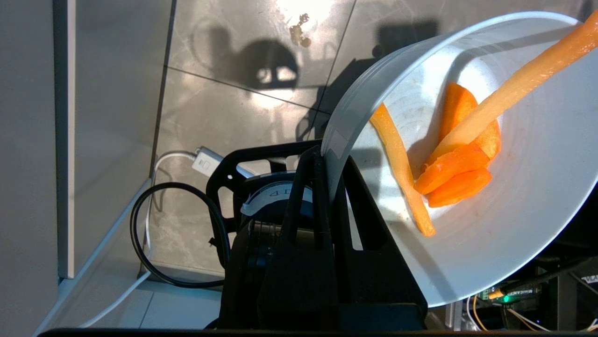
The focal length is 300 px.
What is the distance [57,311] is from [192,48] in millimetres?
525

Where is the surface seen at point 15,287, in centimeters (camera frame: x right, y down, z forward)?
(-26.8, 11.0, 29.0)

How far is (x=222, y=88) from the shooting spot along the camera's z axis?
2.307ft

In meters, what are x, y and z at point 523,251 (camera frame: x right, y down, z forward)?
(0.143, 0.050, 0.190)

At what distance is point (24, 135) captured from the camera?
255 millimetres

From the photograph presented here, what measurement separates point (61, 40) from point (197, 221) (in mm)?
629

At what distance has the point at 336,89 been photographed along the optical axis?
0.729 meters

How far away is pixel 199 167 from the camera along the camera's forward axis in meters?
0.763

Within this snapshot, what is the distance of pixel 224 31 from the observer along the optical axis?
0.646 metres

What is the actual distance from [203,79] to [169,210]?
0.365 m

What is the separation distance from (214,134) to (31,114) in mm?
498

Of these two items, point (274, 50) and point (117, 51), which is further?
point (274, 50)

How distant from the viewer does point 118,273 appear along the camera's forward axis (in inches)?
23.15

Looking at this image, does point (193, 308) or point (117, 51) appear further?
point (193, 308)

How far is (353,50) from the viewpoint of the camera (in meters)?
0.687

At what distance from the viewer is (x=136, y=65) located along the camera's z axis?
470 mm
